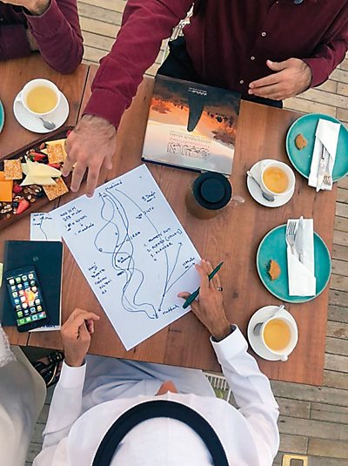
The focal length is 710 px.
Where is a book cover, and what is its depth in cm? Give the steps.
Position in the image: (191, 125)
Endpoints: (151, 100), (233, 152)
Span in the image = sqrt((233 - 151)**2 + (152 - 100)**2) = 97 px
Real span ~ 25.6 cm
Distance = focal length * real span / span in the image = 710 * 25.6 / 97 = 187.4 cm
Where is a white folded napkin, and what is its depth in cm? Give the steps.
Position in the image: (304, 268)
Endpoints: (299, 295), (307, 219)
Span in the image = sqrt((307 - 299)**2 + (295 - 219)**2) = 76 px
Real span ~ 20.2 cm
Distance = focal length * real span / span in the image = 710 * 20.2 / 76 = 188.7 cm
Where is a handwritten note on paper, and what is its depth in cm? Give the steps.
Position in the image: (130, 253)
Endpoints: (106, 183), (158, 329)
Span in the image = sqrt((158 - 106)**2 + (329 - 183)**2) = 155 px
Real span ~ 39.5 cm
Distance = focal length * real span / span in the image = 710 * 39.5 / 155 = 180.9 cm
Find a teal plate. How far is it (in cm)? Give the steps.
Position in the image: (279, 255)
Endpoints: (257, 253), (329, 279)
Span in the image = sqrt((329 - 257)**2 + (279 - 253)**2) = 77 px
Real span ~ 20.2 cm
Distance = focal length * real span / span in the image = 710 * 20.2 / 77 = 186.3 cm
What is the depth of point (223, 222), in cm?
186.9
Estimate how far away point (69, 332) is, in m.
1.703
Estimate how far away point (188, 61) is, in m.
2.209
